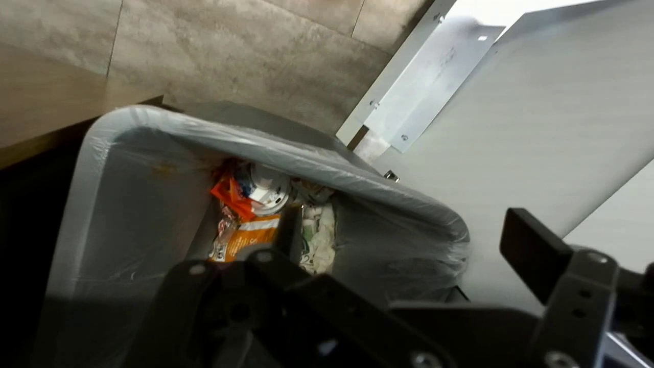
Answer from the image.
From the lens, the trash can located at 306,159 is about 34.4 cm away.
The camera is separated from the red-orange wrapper located at 232,194 by 51.5 cm.
The distance from the camera to the white lid located at 271,191 is 53.8 cm.
Of the surface at 431,144 and the surface at 393,256, nearest the camera position is the surface at 393,256.
The range from the camera to the surface at 71,245 is 34.3 cm.
The depth of the surface at 345,79 is 86.8 cm.
Relative to the camera, the surface at 606,38 sits at a depth of 49.7 cm.
Comparing how far the surface at 624,274 and the surface at 78,124 are from the camera, the farther is the surface at 78,124.
